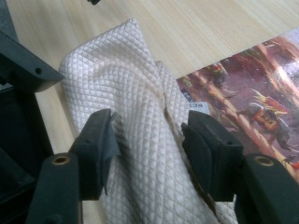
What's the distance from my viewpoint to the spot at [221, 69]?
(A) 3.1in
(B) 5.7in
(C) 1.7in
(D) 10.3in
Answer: B
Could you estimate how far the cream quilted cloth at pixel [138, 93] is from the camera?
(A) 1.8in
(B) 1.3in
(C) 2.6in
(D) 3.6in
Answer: D
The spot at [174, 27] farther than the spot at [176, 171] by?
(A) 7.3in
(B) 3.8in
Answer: B
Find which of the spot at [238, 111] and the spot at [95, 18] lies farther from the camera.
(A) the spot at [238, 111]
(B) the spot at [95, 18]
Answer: B
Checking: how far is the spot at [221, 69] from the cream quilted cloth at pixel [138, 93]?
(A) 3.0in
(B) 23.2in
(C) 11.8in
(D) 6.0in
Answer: A
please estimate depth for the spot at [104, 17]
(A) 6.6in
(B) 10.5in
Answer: A
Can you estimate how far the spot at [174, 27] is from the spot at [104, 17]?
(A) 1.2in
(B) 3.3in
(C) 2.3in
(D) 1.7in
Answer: C
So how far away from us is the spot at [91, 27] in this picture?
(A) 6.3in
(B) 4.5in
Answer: A
